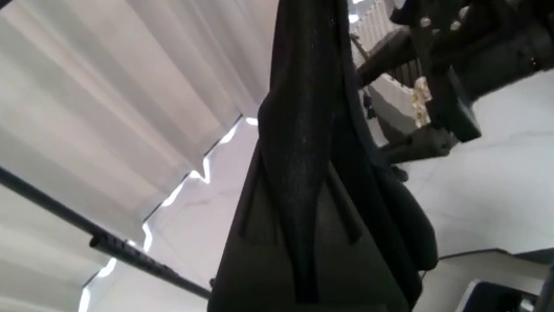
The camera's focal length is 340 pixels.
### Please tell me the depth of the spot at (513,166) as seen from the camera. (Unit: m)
Roughly 1.18 metres from the viewpoint.

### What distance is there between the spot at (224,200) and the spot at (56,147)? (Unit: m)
Straight line: 0.69 metres.

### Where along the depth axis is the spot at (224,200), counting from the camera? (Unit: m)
1.49 metres, roughly.

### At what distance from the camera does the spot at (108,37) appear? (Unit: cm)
Approximately 112 centimetres.

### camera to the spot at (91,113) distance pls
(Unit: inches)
Around 47 inches.

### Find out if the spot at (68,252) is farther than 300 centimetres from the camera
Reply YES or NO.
NO

